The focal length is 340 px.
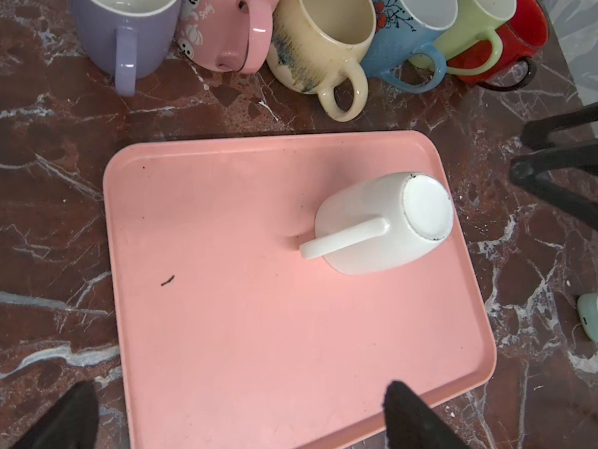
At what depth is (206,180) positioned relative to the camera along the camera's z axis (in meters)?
0.311

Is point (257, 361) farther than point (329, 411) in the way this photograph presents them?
No

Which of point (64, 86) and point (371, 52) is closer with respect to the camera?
point (64, 86)

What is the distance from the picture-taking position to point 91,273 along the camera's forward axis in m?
0.253

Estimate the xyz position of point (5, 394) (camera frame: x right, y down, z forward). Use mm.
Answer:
(-203, 111, 215)

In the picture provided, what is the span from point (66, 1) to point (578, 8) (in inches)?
33.37

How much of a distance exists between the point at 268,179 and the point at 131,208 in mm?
133

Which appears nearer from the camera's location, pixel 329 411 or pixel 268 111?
pixel 329 411

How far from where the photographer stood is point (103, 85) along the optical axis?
0.934 ft

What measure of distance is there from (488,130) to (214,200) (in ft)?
1.370

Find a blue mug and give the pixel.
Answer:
(408, 12)

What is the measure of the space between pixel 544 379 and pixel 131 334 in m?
0.477

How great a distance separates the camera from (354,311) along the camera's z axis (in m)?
0.359

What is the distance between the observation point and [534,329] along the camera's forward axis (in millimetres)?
480

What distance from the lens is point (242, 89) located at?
0.353 metres

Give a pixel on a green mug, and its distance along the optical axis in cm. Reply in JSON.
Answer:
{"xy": [477, 7], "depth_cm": 39.0}

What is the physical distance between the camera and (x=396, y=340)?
0.375 meters

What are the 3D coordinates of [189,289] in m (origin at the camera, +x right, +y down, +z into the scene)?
(-0.094, 0.051, 0.285)

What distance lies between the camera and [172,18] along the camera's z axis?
25.3cm
